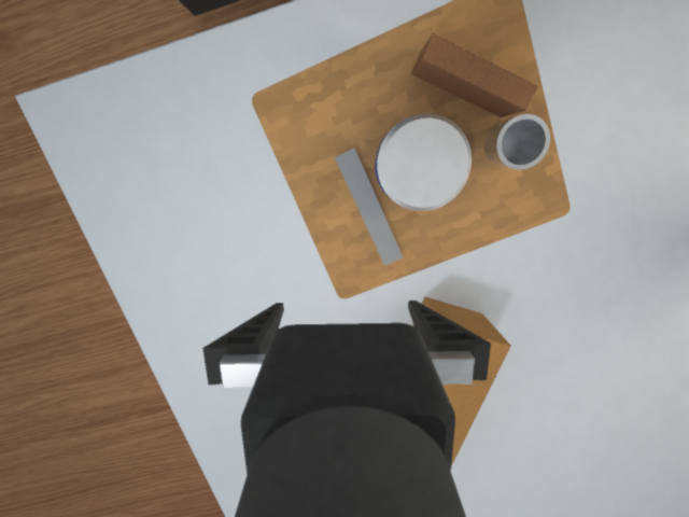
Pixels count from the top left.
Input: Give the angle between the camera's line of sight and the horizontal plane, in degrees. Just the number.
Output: 74
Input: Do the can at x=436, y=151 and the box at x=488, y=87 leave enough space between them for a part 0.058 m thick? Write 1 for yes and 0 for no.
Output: 0
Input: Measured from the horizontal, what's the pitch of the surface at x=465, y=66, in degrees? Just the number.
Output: 0
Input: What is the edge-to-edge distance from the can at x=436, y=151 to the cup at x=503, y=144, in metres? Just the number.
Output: 0.020
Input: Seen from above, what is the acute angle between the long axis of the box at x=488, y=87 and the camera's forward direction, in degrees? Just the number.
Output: 68
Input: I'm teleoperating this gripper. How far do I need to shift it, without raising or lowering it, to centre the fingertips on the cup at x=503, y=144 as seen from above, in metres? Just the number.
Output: 0.175
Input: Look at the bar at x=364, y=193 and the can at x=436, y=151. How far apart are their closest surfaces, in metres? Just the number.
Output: 0.008
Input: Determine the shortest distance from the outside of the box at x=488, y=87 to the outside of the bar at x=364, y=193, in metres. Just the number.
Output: 0.083
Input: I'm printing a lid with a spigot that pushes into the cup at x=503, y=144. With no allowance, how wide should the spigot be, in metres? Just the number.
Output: 0.038
